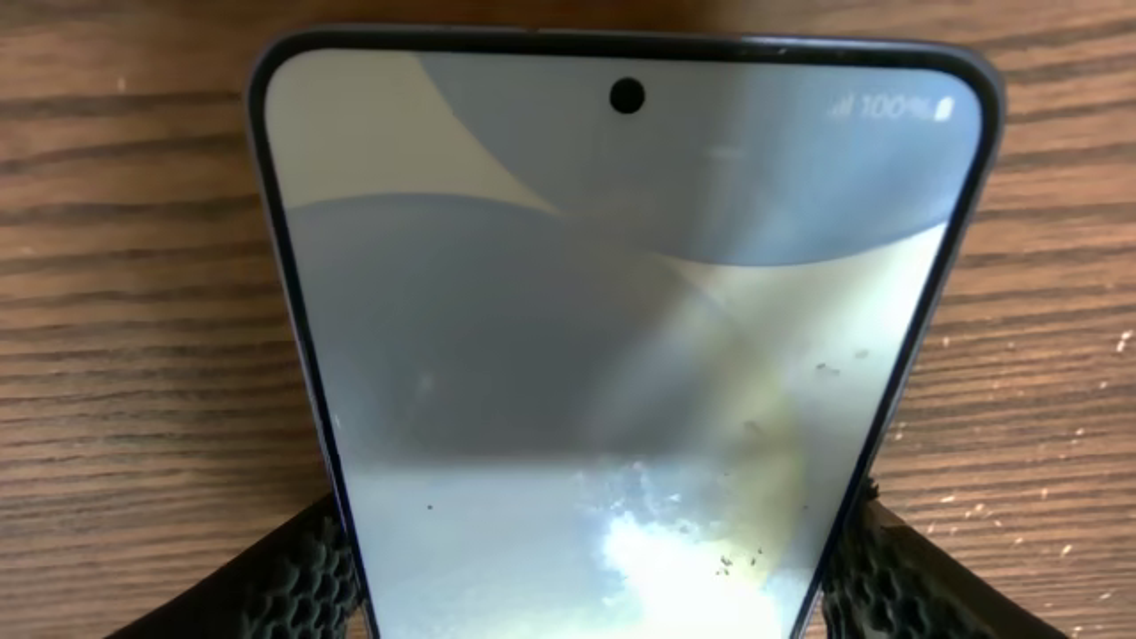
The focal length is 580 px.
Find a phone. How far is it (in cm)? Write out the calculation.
Location: (622, 320)
Edges: (295, 331), (923, 331)
Span in pixels = 923 - 295 = 628 px
Actual span ≈ 7.7 cm
Depth = focal length * actual span / span in pixels = 580 * 7.7 / 628 = 7.1 cm
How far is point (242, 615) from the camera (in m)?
0.060
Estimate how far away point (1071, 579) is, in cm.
10.5
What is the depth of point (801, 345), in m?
0.070
